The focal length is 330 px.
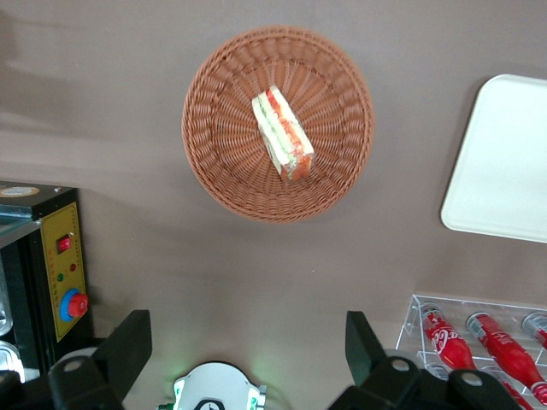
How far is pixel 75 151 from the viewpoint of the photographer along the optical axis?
1.892ft

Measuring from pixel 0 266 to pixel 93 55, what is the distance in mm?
362

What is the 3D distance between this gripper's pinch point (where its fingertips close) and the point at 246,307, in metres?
0.529

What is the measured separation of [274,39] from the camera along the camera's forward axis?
1.547ft

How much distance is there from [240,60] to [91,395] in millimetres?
496

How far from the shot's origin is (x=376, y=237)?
0.617 m

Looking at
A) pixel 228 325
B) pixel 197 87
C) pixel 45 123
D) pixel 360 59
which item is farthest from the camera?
pixel 228 325

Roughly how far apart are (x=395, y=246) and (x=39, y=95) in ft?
2.209

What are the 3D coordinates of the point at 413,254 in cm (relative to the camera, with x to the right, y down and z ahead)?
(26.0, 8.4, 62.6)

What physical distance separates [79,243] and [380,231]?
0.558m

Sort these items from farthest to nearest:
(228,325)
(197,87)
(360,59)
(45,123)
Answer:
(228,325), (45,123), (360,59), (197,87)

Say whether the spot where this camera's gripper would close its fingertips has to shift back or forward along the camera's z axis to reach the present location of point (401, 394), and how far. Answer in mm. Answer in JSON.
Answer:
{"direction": "back", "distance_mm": 73}

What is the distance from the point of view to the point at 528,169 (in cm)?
56.8

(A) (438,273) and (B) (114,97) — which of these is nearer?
(B) (114,97)

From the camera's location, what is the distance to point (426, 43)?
512mm

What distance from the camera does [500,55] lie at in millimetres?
515

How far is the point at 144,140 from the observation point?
568 mm

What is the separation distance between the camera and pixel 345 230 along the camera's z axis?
0.613 metres

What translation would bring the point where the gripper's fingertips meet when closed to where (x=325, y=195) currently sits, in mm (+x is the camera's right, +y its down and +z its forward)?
(94, -76, 385)

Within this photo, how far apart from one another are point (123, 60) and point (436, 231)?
2.015ft

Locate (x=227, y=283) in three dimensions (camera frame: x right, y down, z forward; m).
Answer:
(-0.095, 0.145, 0.654)

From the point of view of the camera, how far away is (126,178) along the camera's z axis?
0.590 meters

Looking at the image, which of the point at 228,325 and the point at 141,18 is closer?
the point at 141,18

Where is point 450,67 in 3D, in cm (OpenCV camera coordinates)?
(27.7, -22.6, 52.2)

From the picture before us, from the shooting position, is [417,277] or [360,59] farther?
[417,277]

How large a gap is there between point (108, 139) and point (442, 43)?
568 millimetres

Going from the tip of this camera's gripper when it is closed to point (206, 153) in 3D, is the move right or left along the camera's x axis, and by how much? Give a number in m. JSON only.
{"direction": "left", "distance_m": 0.101}
